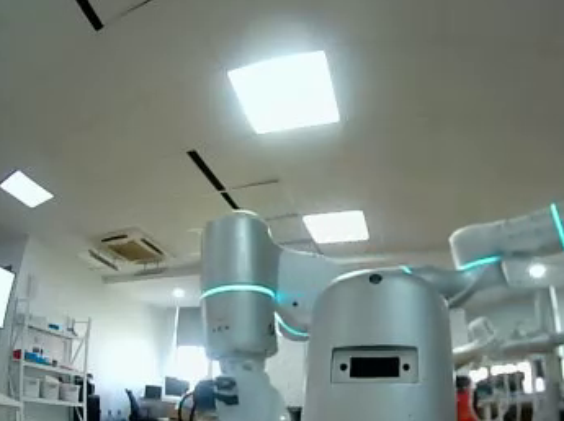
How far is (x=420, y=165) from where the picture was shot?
102.46 inches

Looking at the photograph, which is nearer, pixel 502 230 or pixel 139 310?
pixel 502 230

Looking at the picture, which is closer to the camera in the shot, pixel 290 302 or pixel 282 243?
pixel 290 302

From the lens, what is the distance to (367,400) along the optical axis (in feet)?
0.26

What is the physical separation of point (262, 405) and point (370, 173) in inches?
102.84

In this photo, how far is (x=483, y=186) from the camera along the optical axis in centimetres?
267.9

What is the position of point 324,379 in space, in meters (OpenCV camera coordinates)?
(0.010, 0.048, 0.089)

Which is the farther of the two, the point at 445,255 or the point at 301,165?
the point at 445,255

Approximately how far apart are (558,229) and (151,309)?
630.7cm

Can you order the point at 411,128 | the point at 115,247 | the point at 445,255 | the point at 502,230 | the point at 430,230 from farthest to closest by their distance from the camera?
the point at 115,247
the point at 445,255
the point at 430,230
the point at 411,128
the point at 502,230

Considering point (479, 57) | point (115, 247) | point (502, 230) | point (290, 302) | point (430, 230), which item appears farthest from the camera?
point (115, 247)

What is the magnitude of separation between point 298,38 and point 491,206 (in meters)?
2.41

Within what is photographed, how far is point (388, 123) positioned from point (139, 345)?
17.127 ft

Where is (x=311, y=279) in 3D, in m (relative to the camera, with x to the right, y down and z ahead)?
(0.041, 0.098, 0.481)

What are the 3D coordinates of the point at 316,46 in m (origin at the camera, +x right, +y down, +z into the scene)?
(0.132, -0.946, 1.834)

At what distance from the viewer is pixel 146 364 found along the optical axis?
17.320 feet

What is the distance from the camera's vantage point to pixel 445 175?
2.65 metres

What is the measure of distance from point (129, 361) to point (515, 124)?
6006 millimetres

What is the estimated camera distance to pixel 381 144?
247.2cm

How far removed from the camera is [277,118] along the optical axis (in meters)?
2.26

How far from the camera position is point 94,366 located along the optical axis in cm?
434.8

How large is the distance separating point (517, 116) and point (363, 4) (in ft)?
4.38

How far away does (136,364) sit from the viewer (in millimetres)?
5107
